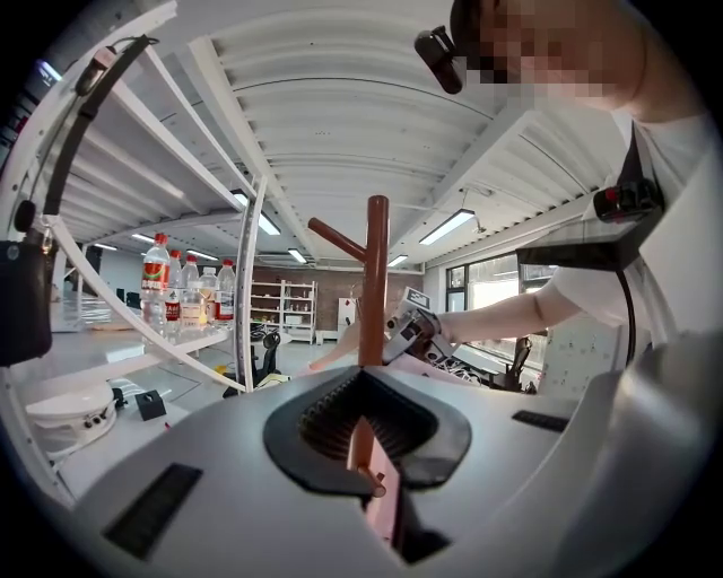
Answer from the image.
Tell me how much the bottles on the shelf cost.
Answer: I can't tell what the bottles cost from a photo, as no prices can be read.
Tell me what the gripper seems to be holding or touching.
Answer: It seems to be at or touching a brown, branched rod that rises from its black jaws, though I can't be sure it's gripped firmly.
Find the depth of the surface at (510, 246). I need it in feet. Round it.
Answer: 8 feet
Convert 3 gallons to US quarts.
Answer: 3 US gallons is 12 US quarts.
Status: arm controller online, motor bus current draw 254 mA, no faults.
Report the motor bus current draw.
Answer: The motor bus current draw is 254 mA.
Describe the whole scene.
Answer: This is a wide fisheye view of a bright indoor workspace with a white ribbed ceiling and strip lights. White metal shelving with drink bottles stands on the left, and a person in a white top with a blurred face is on the right. More shelves and some windows are visible in the background.
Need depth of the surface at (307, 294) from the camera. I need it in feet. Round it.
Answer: 15 feet
